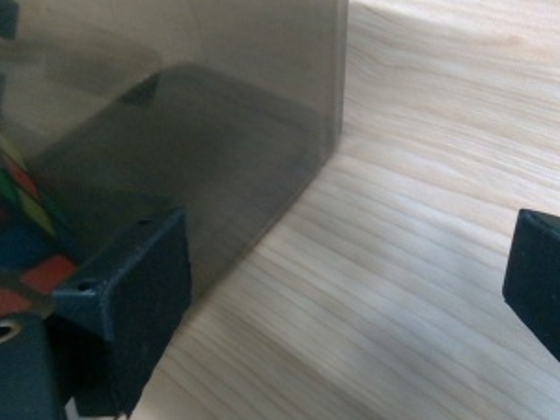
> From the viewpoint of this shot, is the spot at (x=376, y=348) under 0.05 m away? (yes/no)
No
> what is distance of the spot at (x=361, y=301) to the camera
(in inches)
5.2 in
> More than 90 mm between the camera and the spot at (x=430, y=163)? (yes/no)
Yes
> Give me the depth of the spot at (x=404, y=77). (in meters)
0.192 m
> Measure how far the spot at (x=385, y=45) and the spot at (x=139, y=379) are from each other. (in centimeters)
19.6 cm
